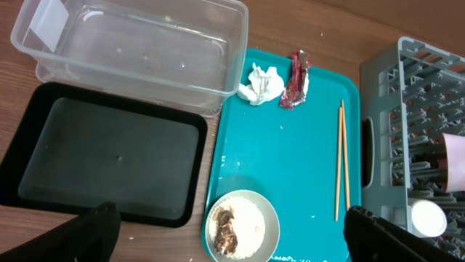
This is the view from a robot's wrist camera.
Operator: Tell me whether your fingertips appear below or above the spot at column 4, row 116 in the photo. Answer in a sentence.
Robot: In the photo, the fingertips are below the spot at column 4, row 116.
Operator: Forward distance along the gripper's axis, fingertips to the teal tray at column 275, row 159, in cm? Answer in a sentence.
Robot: The along-axis distance from the fingertips to the teal tray at column 275, row 159 works out to 31.8 cm.
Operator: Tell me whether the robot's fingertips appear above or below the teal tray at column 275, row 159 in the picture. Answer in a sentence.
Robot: In the picture, the robot's fingertips are below the teal tray at column 275, row 159.
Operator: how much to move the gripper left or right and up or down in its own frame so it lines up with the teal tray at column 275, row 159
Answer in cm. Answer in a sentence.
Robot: To line the gripper up with the teal tray at column 275, row 159 in its own frame, it should move 8.1 cm right and 17.8 cm down.
